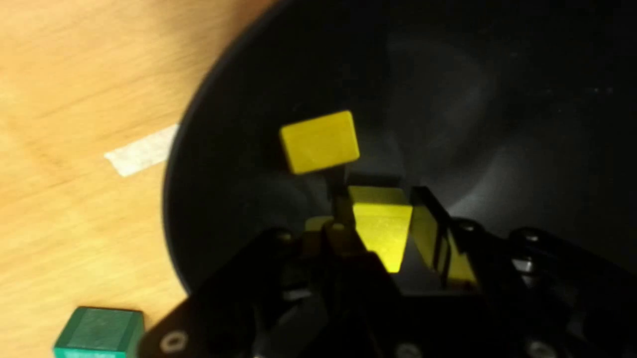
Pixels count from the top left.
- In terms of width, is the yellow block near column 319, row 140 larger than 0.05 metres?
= No
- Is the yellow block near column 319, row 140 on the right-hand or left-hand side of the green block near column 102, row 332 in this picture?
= right
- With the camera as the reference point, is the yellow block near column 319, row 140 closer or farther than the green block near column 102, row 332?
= closer
